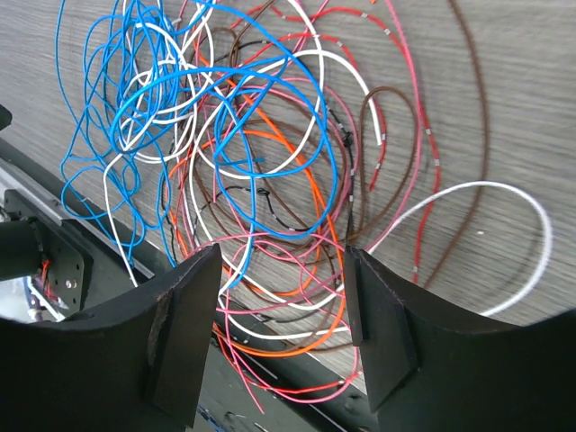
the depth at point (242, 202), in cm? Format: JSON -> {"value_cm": 22.8}
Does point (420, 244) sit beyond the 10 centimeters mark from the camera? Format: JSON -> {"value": true}
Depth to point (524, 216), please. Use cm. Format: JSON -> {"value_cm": 14.4}
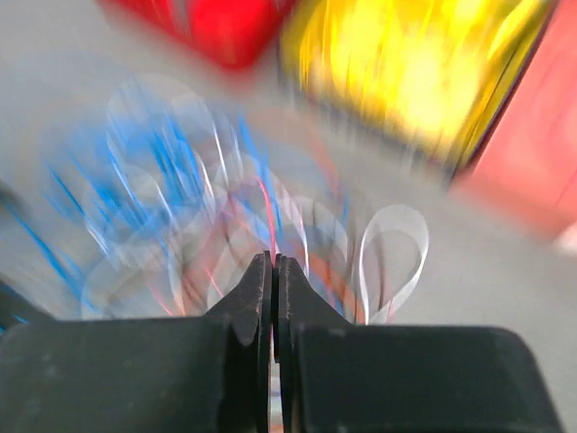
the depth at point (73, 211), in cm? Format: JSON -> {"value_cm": 32.9}
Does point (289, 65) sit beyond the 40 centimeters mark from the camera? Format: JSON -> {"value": false}
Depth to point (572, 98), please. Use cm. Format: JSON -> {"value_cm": 33.8}
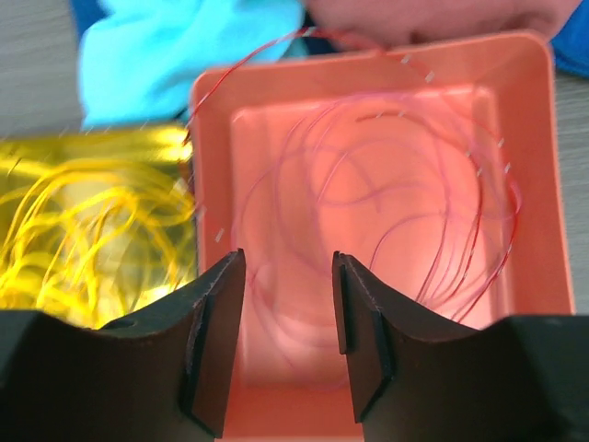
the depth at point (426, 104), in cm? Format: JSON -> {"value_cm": 23.4}
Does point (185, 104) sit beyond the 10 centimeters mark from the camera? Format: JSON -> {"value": true}
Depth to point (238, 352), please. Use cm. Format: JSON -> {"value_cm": 24.3}
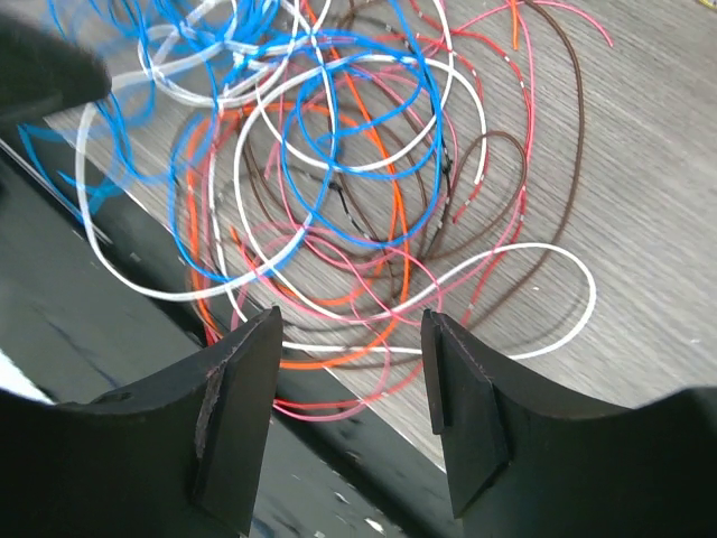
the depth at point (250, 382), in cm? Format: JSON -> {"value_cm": 10.7}
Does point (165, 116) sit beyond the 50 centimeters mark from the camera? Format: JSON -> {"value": false}
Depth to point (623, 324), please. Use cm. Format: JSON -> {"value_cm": 21.3}
